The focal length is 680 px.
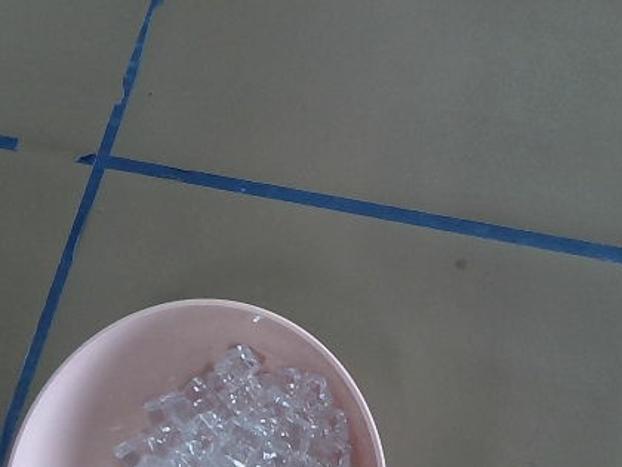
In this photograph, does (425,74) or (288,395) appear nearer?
(288,395)

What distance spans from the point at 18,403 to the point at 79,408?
110mm

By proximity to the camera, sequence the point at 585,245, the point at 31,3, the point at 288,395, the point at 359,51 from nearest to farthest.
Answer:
the point at 288,395 → the point at 585,245 → the point at 359,51 → the point at 31,3

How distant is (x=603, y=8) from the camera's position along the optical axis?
47.6 centimetres

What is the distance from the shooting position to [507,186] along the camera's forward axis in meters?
0.454

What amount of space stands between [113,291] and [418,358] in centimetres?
21.9

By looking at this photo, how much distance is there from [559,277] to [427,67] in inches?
6.98

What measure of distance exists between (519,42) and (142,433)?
0.364 meters

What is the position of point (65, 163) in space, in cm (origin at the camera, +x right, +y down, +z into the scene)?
(-18.2, -5.1, 53.2)

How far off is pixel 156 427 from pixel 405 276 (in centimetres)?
18.2

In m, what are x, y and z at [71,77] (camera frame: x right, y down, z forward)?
(-0.184, -0.120, 0.554)

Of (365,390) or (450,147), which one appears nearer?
(365,390)

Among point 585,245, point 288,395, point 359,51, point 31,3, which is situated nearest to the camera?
point 288,395

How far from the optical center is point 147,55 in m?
0.545

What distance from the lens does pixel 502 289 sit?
17.11 inches

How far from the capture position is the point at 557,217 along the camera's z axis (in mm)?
441

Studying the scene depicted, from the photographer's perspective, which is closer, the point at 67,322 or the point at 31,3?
the point at 67,322

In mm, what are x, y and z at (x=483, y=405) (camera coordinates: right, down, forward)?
(108, 107, 416)

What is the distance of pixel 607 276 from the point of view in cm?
42.2

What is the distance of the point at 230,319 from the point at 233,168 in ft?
0.498

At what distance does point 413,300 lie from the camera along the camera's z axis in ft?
1.461

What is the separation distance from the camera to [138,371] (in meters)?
0.416

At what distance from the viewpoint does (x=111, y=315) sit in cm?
48.8
